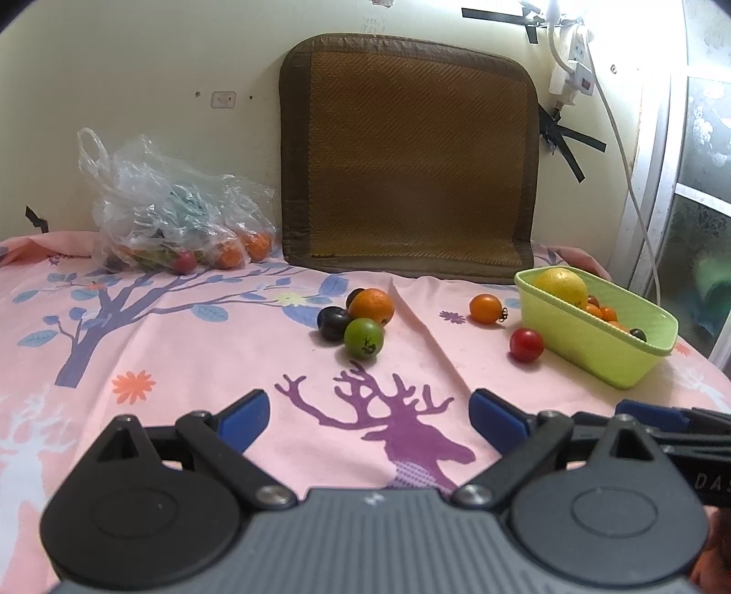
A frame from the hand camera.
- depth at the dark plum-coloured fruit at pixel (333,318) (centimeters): 25.1
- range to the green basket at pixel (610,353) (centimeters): 23.1
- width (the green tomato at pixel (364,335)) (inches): 1.1
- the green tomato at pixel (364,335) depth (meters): 0.231
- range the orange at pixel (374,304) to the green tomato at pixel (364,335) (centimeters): 3.8
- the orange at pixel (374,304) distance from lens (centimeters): 26.1
